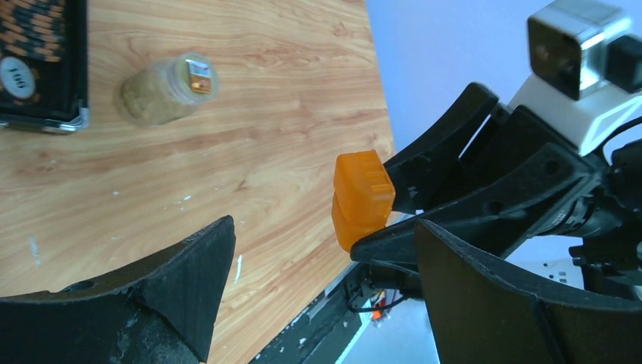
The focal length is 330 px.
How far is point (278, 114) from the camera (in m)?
0.481
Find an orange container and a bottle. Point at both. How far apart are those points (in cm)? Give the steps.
Orange container: at (364, 189), depth ~ 17.2 cm
Bottle: at (163, 94), depth ~ 26.1 cm
Gap in the image plane ~ 16.8 cm
Depth gap = 26.1 - 17.2 = 8.9 cm
Total distance = sqrt(gap in the image plane**2 + depth gap**2) = sqrt(16.8**2 + 8.9**2) = 19.0 cm
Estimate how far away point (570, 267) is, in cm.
45.6
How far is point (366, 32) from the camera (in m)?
0.754
